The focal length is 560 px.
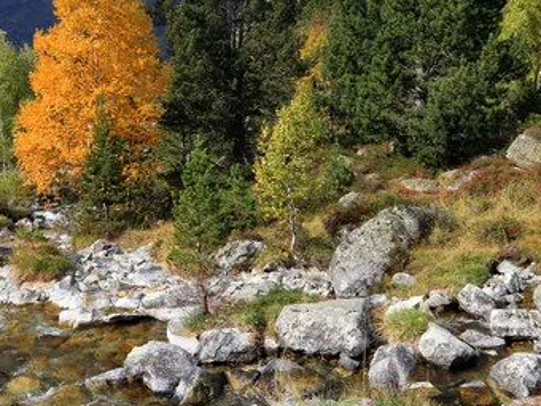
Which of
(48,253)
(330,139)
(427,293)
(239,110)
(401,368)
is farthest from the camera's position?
(330,139)

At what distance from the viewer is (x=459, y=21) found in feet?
92.3

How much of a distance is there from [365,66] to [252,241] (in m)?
15.1

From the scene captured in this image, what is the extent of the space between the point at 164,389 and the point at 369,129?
72.9 ft

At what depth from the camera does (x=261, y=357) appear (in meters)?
14.3

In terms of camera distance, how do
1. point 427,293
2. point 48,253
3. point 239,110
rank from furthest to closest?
1. point 239,110
2. point 48,253
3. point 427,293

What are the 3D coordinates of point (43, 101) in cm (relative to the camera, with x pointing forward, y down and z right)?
(2555, -461, -1013)

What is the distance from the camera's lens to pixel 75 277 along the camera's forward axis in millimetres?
21200

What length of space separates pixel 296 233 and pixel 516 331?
10.3 m

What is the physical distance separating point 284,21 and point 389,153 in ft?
33.1

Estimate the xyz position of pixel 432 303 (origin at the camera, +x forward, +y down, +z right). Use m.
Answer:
(16.52, 3.00, 4.87)

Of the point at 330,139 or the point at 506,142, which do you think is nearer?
the point at 506,142

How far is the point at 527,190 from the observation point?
24.7m

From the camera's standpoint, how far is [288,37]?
28.0m

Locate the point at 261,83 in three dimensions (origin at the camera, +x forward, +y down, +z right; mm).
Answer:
(28468, -6171, -420)

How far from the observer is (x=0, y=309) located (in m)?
18.9

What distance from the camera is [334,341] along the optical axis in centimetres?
1391

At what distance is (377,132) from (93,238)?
16399 mm

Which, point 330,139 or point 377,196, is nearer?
point 377,196

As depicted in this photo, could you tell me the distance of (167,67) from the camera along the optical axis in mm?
28766

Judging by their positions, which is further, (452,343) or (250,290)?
(250,290)

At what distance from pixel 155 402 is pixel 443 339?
265 inches

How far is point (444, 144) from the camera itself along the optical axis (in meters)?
28.4
